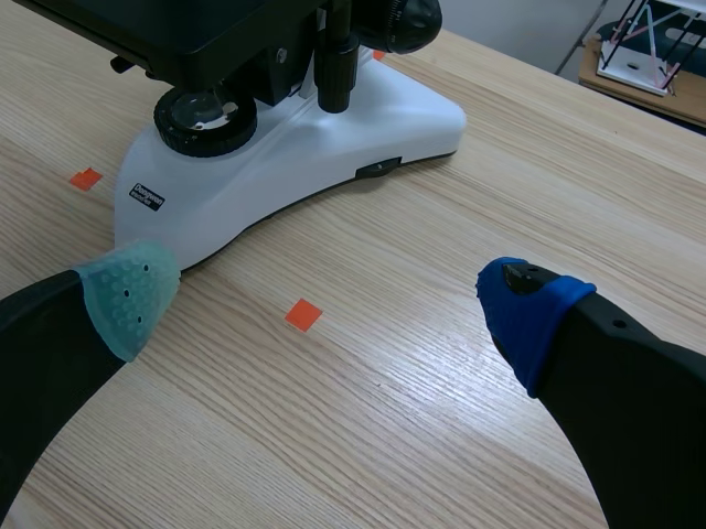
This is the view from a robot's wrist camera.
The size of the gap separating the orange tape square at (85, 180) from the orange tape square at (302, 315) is 19 cm.
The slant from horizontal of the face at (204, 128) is 4 degrees.
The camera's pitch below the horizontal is 59 degrees.
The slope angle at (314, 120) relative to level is 26 degrees.
